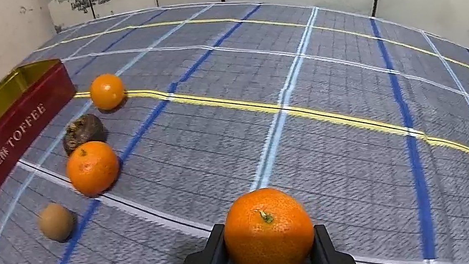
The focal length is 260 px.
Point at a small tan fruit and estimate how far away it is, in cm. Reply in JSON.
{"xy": [56, 220], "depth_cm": 11.1}
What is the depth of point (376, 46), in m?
0.29
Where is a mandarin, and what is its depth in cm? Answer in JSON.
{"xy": [269, 231], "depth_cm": 9.8}
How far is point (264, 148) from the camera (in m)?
0.17
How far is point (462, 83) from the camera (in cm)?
24.8
